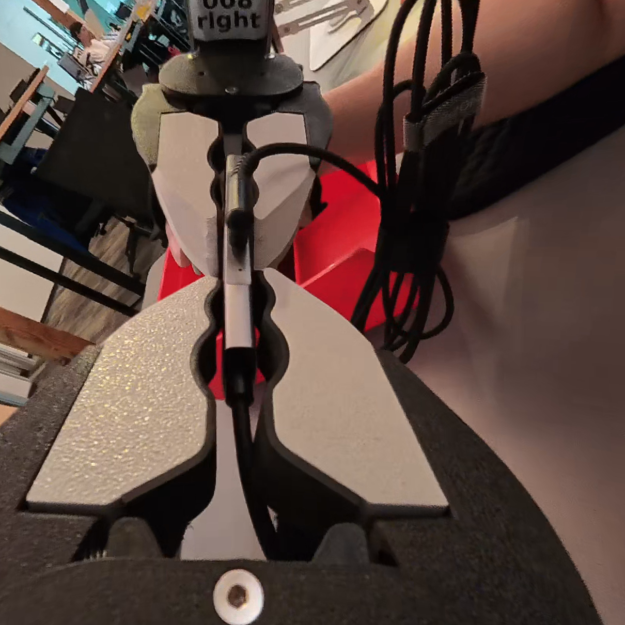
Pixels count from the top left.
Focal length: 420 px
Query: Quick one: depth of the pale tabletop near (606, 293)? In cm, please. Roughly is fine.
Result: 29 cm
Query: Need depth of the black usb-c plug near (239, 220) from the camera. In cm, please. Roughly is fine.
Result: 12 cm
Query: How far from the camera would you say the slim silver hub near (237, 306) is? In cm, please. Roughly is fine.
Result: 11 cm
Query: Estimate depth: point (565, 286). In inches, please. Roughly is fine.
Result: 12 in
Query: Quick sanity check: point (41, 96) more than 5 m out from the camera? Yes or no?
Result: no
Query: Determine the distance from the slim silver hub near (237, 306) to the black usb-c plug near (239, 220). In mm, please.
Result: 29 mm
